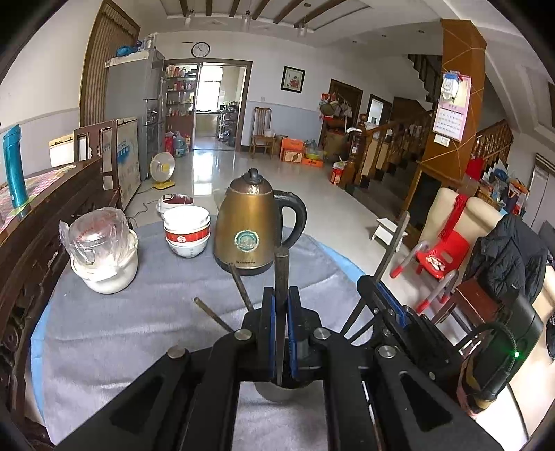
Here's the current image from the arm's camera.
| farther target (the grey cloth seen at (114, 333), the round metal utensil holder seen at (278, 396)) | the grey cloth |
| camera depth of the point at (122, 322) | 31.7 cm |
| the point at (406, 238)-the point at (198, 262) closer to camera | the point at (198, 262) |
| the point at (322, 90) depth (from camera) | 387.2 cm |
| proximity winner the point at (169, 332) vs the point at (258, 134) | the point at (169, 332) |
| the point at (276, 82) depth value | 356.5 cm |
